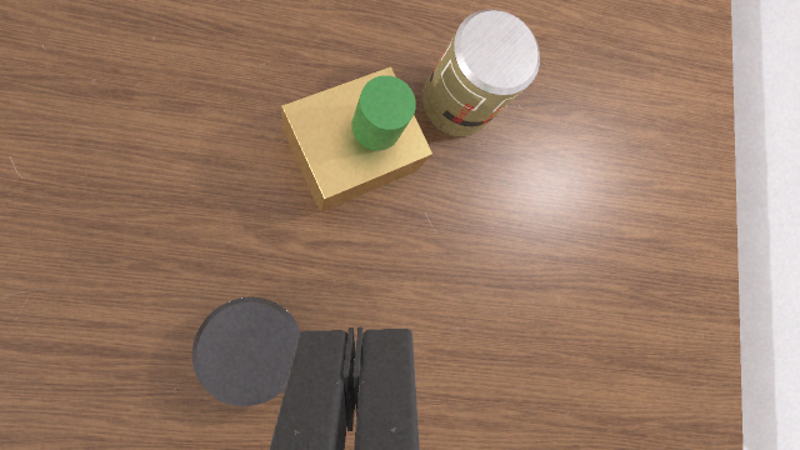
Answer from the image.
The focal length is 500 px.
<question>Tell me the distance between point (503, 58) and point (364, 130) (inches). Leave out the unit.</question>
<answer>5.0</answer>
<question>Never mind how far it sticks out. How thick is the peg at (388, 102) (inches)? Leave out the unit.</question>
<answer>1.7</answer>
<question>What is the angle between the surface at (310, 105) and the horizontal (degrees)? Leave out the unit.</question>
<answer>0</answer>
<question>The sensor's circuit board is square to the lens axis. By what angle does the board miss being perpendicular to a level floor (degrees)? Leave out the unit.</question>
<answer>75</answer>
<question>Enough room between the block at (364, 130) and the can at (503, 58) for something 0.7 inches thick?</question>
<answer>Yes</answer>
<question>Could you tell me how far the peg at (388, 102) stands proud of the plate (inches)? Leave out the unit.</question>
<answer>2.0</answer>
